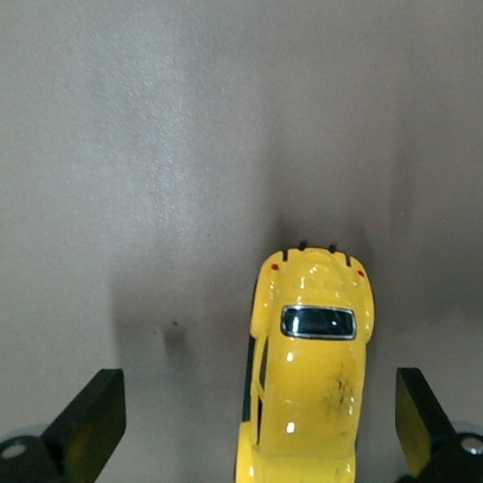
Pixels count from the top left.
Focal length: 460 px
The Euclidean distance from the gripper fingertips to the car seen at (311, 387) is 2.4 centimeters.
